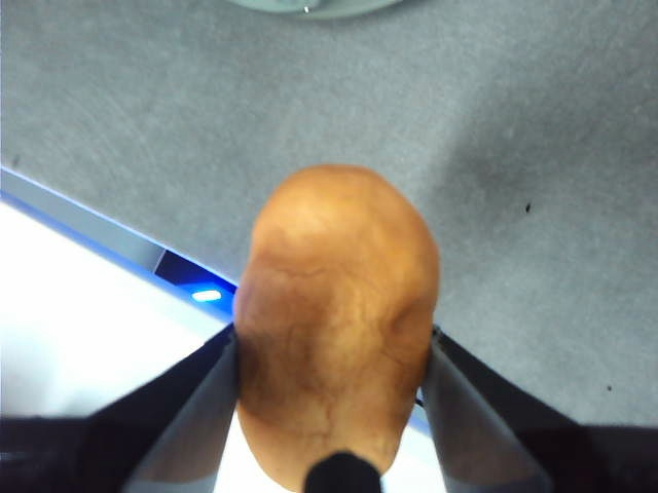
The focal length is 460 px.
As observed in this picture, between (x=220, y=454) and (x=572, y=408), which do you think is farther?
(x=572, y=408)

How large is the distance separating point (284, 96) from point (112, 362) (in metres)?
0.220

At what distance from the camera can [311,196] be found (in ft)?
0.361

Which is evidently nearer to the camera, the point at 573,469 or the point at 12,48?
the point at 573,469

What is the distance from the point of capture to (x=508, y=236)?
11.82 inches

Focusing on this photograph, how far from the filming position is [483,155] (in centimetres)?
30.0

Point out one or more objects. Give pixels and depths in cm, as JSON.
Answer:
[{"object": "orange-brown oval potato", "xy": [334, 313], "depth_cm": 10.2}]

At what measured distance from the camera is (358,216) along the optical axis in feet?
0.351

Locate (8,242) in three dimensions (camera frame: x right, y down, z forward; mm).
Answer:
(-233, -2, 330)

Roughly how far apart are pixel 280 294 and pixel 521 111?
251 millimetres

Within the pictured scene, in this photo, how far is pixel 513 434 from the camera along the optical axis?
0.079 metres

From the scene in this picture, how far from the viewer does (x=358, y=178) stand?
0.115 meters

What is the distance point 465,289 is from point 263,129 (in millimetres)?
171

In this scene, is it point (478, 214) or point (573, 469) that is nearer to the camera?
point (573, 469)

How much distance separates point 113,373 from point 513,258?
0.932 feet

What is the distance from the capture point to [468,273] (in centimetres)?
30.3

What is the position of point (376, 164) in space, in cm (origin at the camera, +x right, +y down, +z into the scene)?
(2.6, -5.3, 30.6)

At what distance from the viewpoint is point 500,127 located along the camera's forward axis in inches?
11.75
